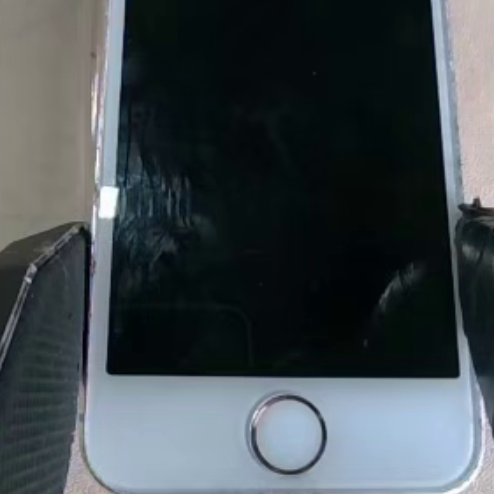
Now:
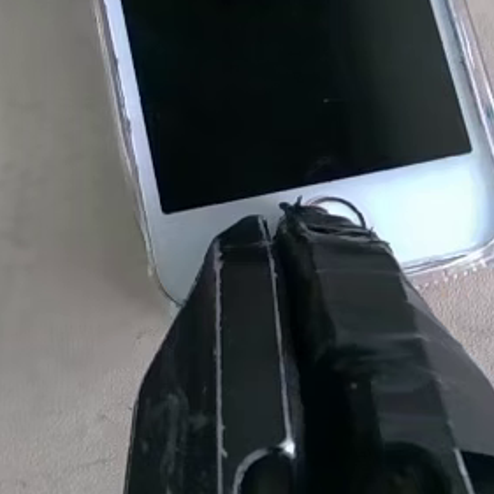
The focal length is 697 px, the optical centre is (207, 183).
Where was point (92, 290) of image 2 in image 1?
out of view
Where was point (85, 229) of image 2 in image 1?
out of view
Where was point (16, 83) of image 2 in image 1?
out of view
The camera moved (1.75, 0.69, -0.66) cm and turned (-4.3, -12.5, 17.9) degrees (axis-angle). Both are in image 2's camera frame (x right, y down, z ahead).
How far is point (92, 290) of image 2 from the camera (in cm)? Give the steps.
In image 1: out of view, so can't triangulate
Estimated depth ≈ 11.1 cm
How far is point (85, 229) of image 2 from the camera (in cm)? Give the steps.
In image 1: out of view, so can't triangulate
Estimated depth ≈ 11.3 cm
